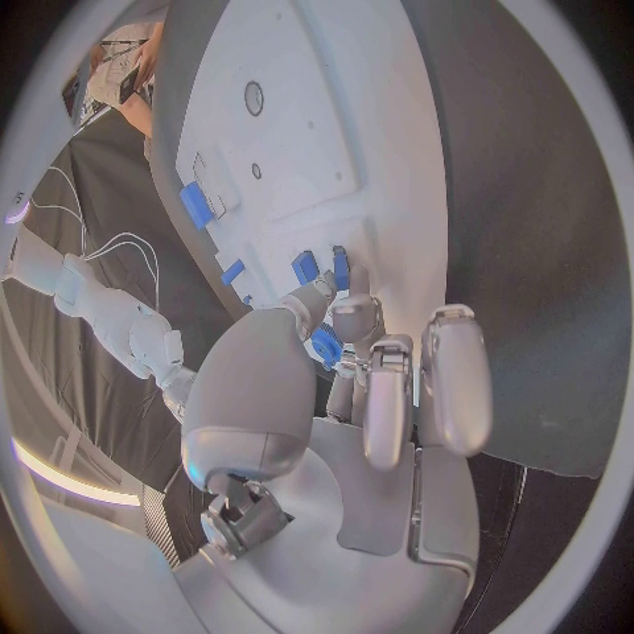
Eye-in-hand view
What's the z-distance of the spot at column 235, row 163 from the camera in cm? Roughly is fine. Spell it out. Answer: fourteen centimetres
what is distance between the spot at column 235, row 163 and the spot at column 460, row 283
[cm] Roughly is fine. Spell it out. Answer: twenty-one centimetres
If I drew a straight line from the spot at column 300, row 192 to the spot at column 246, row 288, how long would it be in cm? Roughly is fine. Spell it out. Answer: twenty-two centimetres
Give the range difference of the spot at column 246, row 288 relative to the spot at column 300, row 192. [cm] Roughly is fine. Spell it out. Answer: nineteen centimetres
